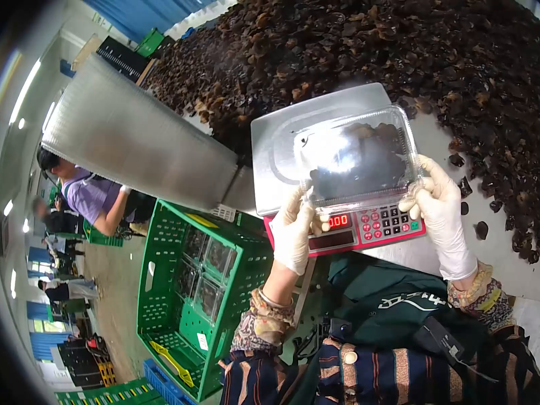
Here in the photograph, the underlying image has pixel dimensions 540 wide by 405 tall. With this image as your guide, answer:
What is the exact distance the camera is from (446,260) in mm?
177

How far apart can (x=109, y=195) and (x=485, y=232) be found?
1.281m

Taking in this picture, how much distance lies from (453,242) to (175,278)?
2.837 feet

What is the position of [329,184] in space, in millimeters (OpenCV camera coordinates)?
(85, -27, 289)

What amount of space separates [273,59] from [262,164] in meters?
0.273

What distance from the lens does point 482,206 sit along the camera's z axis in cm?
26.2

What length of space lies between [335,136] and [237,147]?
13.60 inches

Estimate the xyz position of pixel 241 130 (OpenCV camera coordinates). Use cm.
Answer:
(-8.2, -19.5, 53.7)

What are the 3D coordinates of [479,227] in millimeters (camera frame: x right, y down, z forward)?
(414, 50, 249)

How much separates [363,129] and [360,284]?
319mm

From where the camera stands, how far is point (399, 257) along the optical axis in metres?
0.336

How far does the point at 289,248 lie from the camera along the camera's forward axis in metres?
0.273

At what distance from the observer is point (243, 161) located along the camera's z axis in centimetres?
55.5

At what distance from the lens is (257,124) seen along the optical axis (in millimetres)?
427

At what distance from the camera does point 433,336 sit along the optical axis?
4.96 inches

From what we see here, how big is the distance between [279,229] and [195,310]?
66.9 centimetres

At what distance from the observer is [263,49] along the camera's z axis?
0.388m

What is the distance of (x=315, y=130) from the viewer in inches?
11.14
